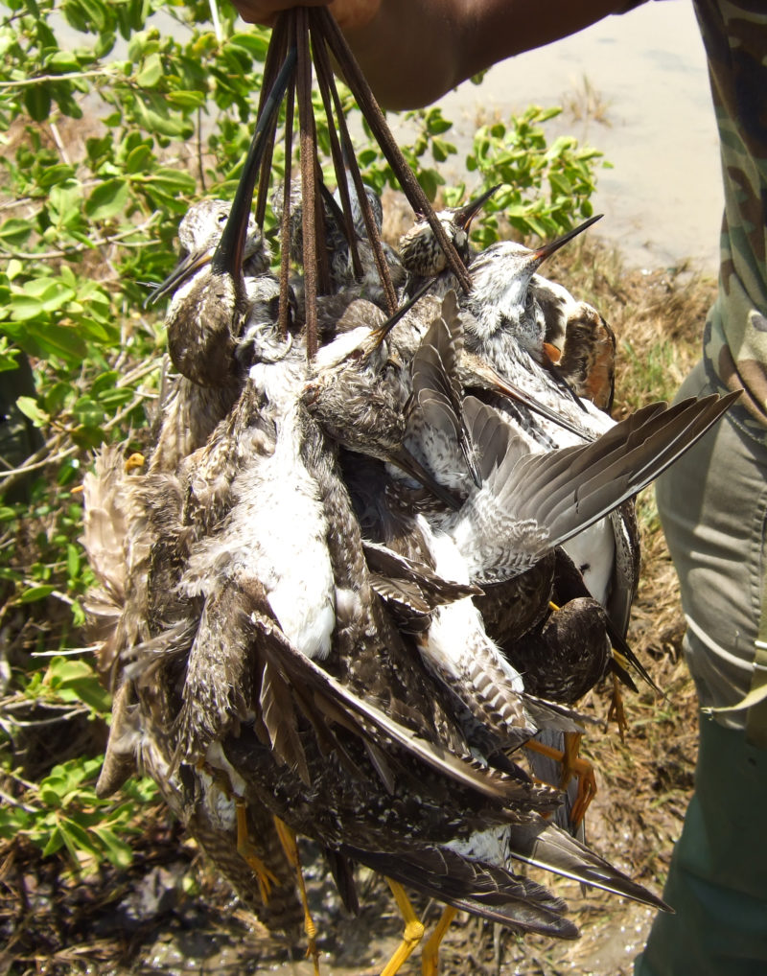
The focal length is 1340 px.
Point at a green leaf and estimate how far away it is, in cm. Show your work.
Pixel: (57, 340)
Opposite edges: (26, 326), (84, 355)
Span in pixels = √((84 − 26)² + (355 − 326)²) = 65 px
Physical span ≈ 3.0 cm
Depth = focal length × physical span / span in pixels = 1340 × 3.0 / 65 = 61.8 cm
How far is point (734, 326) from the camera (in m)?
0.572
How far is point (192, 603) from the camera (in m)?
0.487
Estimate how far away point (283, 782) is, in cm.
50.2
